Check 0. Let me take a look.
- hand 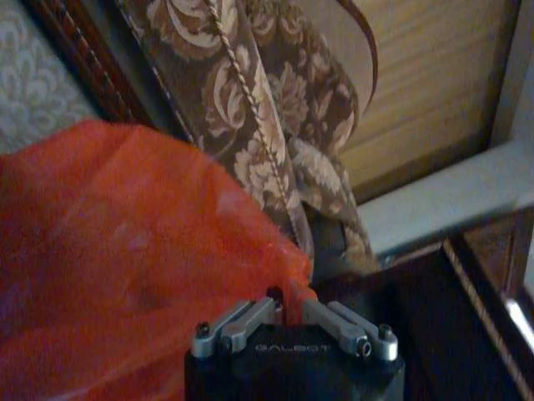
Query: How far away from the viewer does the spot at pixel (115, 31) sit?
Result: I'd say 0.62m.
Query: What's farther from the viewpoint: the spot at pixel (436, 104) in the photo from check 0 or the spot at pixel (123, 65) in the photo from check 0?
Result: It's the spot at pixel (436, 104) in the photo from check 0.
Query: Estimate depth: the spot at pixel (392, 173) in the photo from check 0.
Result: The spot at pixel (392, 173) in the photo from check 0 sits about 3.19m away.
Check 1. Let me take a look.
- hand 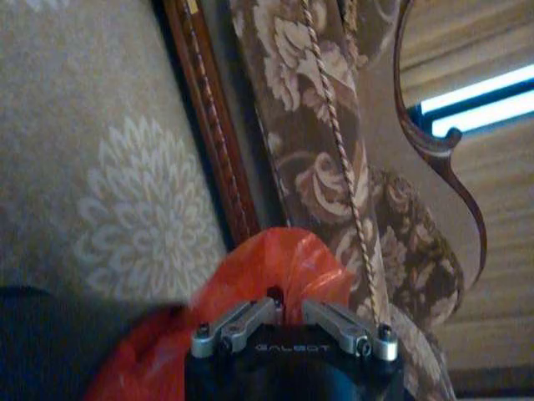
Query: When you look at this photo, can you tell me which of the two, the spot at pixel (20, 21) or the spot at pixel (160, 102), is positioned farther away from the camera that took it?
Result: That's the spot at pixel (160, 102).
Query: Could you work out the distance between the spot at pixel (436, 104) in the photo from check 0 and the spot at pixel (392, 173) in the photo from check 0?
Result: approx 0.71m
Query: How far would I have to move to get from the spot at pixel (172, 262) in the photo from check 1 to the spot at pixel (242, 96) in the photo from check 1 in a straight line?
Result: About 0.35m.
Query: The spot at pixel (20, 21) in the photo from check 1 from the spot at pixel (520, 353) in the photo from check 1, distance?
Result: I get 3.58m.
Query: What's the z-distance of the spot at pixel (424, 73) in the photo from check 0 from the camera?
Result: 2.52m.
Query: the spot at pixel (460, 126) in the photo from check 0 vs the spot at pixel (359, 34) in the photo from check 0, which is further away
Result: the spot at pixel (460, 126) in the photo from check 0
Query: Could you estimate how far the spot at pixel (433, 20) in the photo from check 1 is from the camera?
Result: I'd estimate 1.72m.
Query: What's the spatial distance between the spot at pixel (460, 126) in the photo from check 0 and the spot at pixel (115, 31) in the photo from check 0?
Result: I get 3.32m.
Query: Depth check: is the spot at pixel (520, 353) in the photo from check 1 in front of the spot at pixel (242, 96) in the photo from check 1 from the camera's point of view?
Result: No
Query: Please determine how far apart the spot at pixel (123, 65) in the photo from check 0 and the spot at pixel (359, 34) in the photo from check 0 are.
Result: Estimated: 1.41m.
